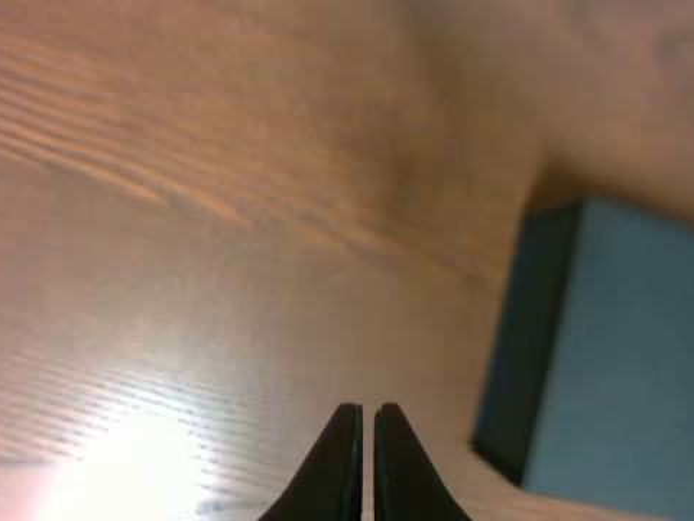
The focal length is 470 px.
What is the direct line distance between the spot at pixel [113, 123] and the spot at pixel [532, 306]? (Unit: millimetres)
307 millimetres
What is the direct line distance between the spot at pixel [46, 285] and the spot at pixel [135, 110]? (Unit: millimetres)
129 millimetres
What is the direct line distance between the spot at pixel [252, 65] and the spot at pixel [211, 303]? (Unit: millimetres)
171 millimetres
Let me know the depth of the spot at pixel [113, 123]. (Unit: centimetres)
32.3 centimetres
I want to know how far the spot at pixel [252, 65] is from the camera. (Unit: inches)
13.4 inches
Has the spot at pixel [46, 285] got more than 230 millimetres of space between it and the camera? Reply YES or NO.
YES
